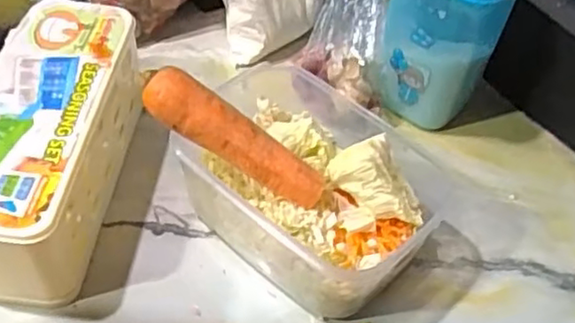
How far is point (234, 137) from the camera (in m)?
0.465
